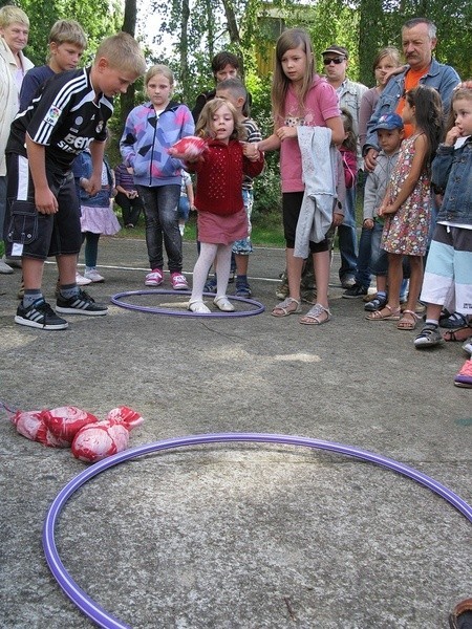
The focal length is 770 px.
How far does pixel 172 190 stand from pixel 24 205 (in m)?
1.97

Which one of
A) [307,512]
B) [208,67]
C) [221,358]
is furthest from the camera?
[208,67]

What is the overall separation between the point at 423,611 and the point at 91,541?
958 mm

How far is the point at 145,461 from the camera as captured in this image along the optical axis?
2.87 meters

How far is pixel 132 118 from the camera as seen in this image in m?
6.78

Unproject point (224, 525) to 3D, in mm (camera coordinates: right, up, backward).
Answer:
(-34, -657, -2381)

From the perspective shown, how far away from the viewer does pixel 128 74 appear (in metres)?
4.71

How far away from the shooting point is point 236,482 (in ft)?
8.90

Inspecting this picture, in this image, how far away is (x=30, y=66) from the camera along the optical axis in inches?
268

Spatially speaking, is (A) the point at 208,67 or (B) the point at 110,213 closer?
(B) the point at 110,213

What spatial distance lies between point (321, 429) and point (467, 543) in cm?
101

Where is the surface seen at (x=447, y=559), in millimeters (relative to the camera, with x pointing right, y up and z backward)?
(633, -734, -2295)

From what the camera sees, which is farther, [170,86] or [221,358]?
[170,86]

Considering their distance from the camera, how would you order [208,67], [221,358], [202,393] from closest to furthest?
[202,393] → [221,358] → [208,67]

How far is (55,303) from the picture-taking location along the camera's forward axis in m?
5.84

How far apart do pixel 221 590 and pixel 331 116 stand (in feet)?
14.1

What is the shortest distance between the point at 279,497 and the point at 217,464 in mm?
345

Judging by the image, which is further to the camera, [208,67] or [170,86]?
[208,67]

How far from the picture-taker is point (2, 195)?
670cm

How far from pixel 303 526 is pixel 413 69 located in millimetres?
4731

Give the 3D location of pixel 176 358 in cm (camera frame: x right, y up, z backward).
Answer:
(-34, -25, -434)

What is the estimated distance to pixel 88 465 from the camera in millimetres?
2836

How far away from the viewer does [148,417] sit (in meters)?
3.35
